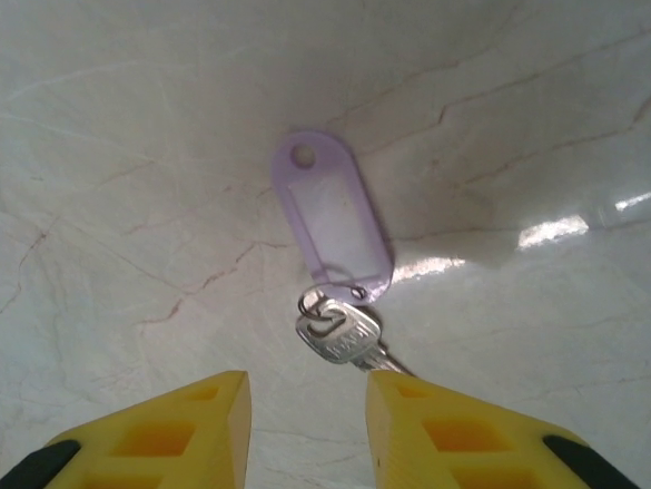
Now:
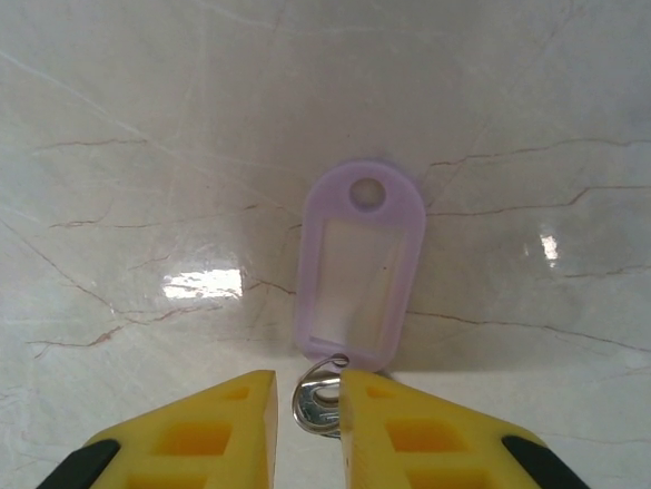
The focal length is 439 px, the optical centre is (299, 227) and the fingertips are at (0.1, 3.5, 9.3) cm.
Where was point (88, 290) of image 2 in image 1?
[154, 276]
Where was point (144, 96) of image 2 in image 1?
[142, 133]
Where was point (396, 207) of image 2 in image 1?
[326, 157]
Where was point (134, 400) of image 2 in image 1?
[207, 358]
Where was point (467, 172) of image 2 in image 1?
[353, 121]
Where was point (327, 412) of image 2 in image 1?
[330, 344]
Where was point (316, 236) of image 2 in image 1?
[287, 198]
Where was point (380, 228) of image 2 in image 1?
[320, 178]
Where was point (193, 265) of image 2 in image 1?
[208, 241]
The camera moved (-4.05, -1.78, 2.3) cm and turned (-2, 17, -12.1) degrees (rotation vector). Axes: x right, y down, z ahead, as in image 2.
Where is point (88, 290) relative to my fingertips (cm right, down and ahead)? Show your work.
Same point in image 1: (154, 276)
Lens distortion: small
Corrected for the turn = (154, 276) rotated by (2, -17, 12.1) degrees = (-17, 215)
Shift in x = -17 - 88 = -105 px
Pixels from centre = -17 - 299 = -316 px
Depth = (focal length * move right - pixels from centre * move ahead) / shift = (439 * (-4.05) - (-316) * 2.3) / (-105) = (-1777.95 - (-726.8)) / (-105) = -1051.15 / (-105) = 10.0 cm
Right of the camera = (x - centre x) * depth / focal length = (88 - 299) * 10.0 / 439 = -4.8 cm
Down from the camera = (y - centre y) * depth / focal length = (290 - 227) * 10.0 / 439 = 1.4 cm
From the fingertips = (right, down, depth) - fingertips = (-4.8, 1.4, 10.0) - (0.1, 3.5, 9.3) = (-4.9, -2.1, 0.7) cm
Between the fingers? no
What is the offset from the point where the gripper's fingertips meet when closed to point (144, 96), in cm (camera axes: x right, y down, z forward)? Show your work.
Same point in image 1: (142, 133)
Lens distortion: small
Corrected for the turn = (142, 133) rotated by (2, -17, 12.1) degrees = (2, 48)
Shift in x = 2 - 144 = -142 px
Pixels from centre = 2 - 299 = -297 px
Depth = (focal length * move right - pixels from centre * move ahead) / shift = (439 * (-4.05) - (-297) * 2.3) / (-142) = (-1777.95 - (-683.1)) / (-142) = -1094.85 / (-142) = 7.7 cm
Right of the camera = (x - centre x) * depth / focal length = (144 - 299) * 7.7 / 439 = -2.7 cm
Down from the camera = (y - centre y) * depth / focal length = (96 - 227) * 7.7 / 439 = -2.3 cm
From the fingertips = (right, down, depth) - fingertips = (-2.7, -2.3, 7.7) - (0.1, 3.5, 9.3) = (-2.8, -5.8, -1.6) cm
Between the fingers? no
